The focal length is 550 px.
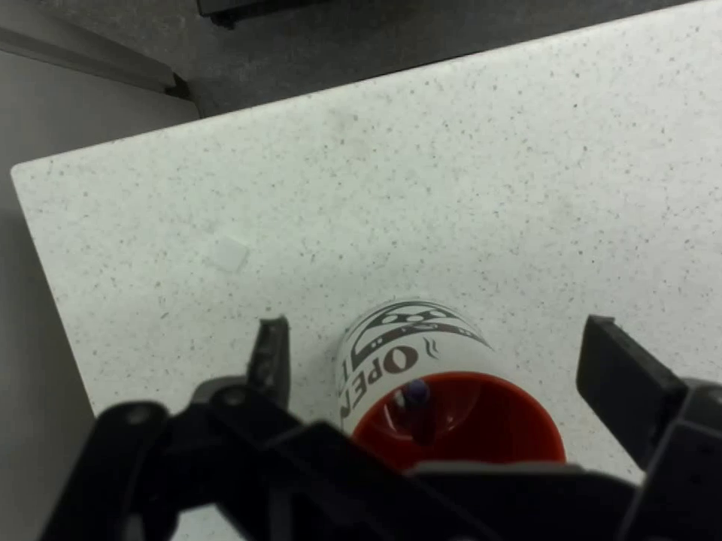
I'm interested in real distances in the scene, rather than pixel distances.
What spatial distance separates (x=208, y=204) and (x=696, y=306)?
25.5cm

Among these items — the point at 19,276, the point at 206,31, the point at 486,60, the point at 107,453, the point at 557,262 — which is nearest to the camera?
the point at 107,453

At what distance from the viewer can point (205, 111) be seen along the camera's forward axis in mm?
1072

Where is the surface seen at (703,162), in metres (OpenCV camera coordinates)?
(0.167, -0.053, 0.281)

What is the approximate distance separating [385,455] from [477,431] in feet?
0.151

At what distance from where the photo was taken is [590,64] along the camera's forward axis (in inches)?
10.53

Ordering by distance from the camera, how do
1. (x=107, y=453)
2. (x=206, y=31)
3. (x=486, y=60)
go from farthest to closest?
(x=206, y=31) > (x=486, y=60) > (x=107, y=453)

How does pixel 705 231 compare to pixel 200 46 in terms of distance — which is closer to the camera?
pixel 705 231

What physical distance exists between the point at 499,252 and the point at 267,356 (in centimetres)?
18.0

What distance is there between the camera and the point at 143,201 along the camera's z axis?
0.266 meters

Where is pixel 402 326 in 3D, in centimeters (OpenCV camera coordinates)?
(1.8, 2.5, 24.5)

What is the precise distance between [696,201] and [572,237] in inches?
2.46

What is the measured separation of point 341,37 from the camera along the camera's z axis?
3.488 ft

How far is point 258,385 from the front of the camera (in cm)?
12.3

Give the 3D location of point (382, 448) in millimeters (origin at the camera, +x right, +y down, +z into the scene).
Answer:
(10, 87, 268)

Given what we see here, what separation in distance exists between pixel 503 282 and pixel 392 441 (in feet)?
0.323

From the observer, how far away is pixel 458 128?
0.270 metres

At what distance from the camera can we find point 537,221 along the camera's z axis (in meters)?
0.282

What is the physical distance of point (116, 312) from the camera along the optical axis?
10.92 inches

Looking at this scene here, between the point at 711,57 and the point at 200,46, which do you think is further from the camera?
the point at 200,46

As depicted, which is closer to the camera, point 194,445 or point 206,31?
point 194,445

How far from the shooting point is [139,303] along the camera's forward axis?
0.909ft
